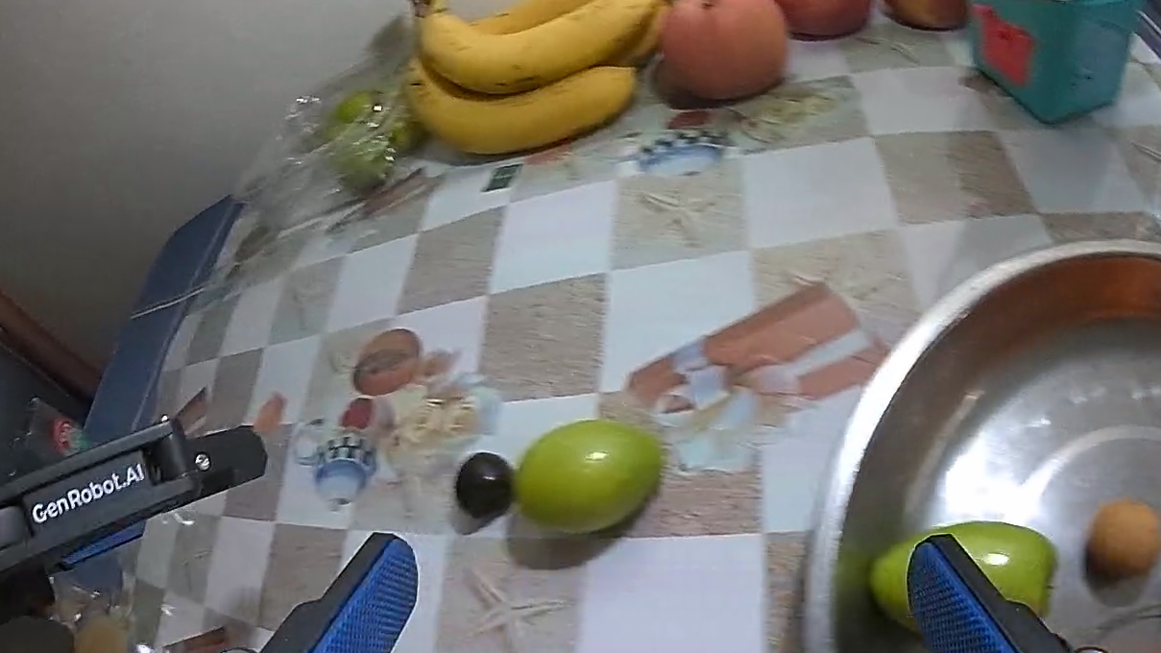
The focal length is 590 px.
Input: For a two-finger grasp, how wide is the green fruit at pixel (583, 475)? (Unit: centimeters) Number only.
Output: 5.1
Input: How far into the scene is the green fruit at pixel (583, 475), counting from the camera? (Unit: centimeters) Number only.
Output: 19.3
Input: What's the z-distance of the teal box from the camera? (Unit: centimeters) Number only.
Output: 19.9
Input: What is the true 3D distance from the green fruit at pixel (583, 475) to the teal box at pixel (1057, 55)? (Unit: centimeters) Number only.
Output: 28.0
